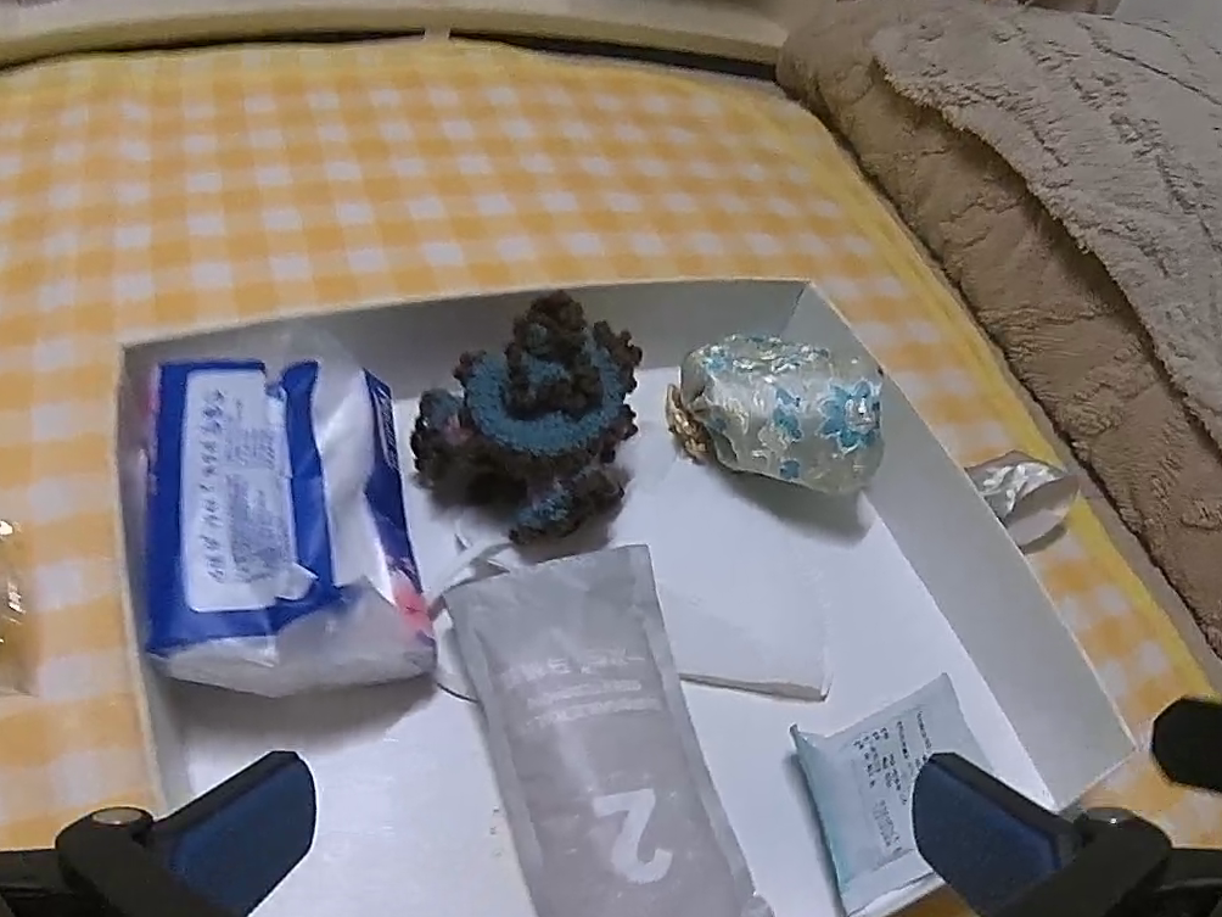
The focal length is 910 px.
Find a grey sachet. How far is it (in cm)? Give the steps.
Pixel: (617, 782)
Opposite edges: (501, 800), (701, 752)
Size in pixels = sqrt((701 - 501)^2 + (800 - 752)^2) = 206 px
Actual size ≈ 6.7 cm
Depth = focal length * actual size / size in pixels = 910 * 6.7 / 206 = 29.6 cm
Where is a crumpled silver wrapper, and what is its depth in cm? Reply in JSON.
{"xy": [1019, 490], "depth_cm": 43.7}
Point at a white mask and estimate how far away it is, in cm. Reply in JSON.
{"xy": [751, 624], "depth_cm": 34.8}
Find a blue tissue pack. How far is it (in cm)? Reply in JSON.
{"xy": [264, 502], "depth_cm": 26.7}
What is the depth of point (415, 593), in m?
0.293
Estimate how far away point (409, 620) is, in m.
0.282
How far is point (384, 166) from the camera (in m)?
0.470
